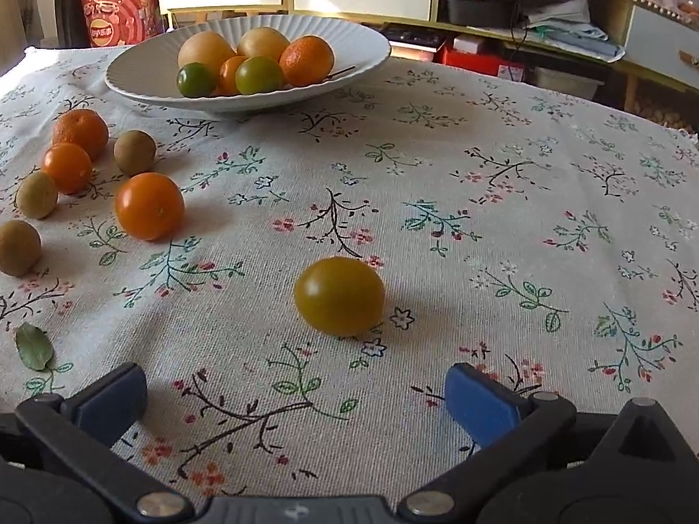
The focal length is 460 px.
- Which way would a fan aimed from the big orange tomato at pixel (150, 207) at the yellow-green tomato at pixel (337, 293) push the air, right or left as seen by the camera?
= right
- Which should a helper touch first if told to work through the objects from left to right in this photo, the big orange tomato at pixel (150, 207) or the small yellow fruit at pixel (38, 191)?
= the small yellow fruit
- Which direction would be a mistaken instruction for sliding from the yellow-green tomato at pixel (337, 293) over to the small yellow fruit at pixel (38, 191) in this image, left or right?
= right
